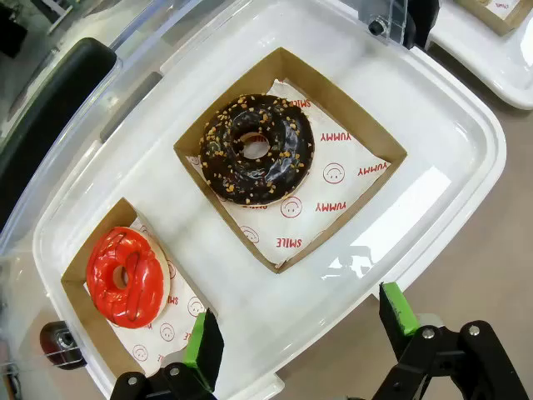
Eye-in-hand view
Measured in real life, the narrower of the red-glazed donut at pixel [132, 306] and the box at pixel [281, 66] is the red-glazed donut.
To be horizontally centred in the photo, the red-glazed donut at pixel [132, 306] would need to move right.
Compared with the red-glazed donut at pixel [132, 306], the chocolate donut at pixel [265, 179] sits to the right in the photo.
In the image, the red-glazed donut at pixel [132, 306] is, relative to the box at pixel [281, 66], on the left.
